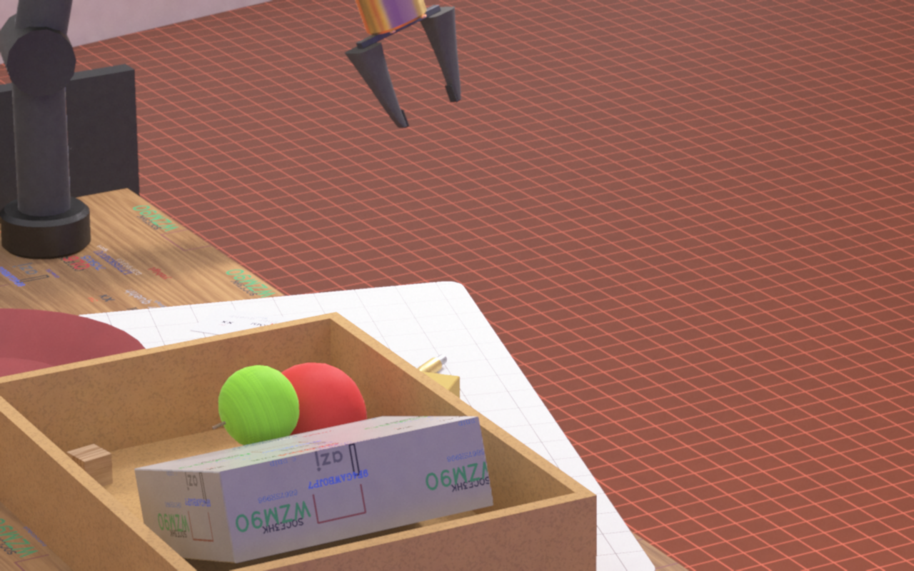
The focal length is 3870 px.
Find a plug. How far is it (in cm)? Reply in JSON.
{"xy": [433, 364], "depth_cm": 304.1}
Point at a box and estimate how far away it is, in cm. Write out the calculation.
Position in the image: (315, 487)
Opposite edges: (145, 524), (484, 452)
Apparent span = √((484 − 145)² + (524 − 452)²) = 347 px
Real span ≈ 24.6 cm
Depth = focal length × real span / apparent span = 3870 × 24.6 / 347 = 274.4 cm
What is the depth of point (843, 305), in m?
4.941
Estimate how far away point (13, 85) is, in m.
3.275
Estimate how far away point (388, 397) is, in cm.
288.9
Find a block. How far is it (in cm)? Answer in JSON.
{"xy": [94, 462], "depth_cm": 283.1}
